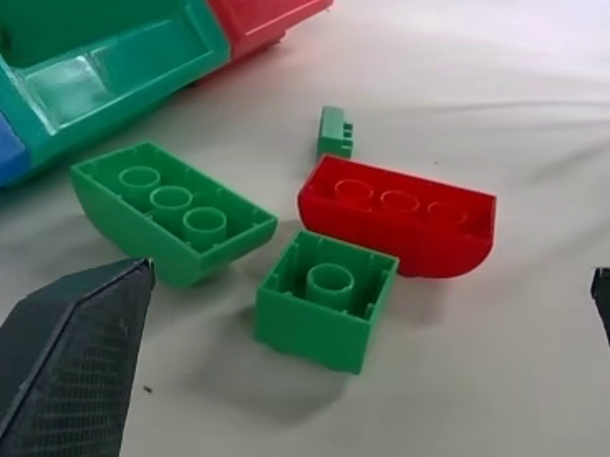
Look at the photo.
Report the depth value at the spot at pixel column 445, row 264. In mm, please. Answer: It's roughly 199 mm from the lens.
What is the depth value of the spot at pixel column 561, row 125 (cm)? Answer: The depth is 32.5 cm.
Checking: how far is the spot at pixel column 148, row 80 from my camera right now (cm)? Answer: Roughly 24.4 cm from the viewpoint.
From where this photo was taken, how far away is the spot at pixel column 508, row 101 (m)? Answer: The depth is 0.343 m.
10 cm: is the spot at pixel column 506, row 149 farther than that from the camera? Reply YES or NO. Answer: YES
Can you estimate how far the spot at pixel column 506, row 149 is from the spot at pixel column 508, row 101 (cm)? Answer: Looks like 6.0 cm.
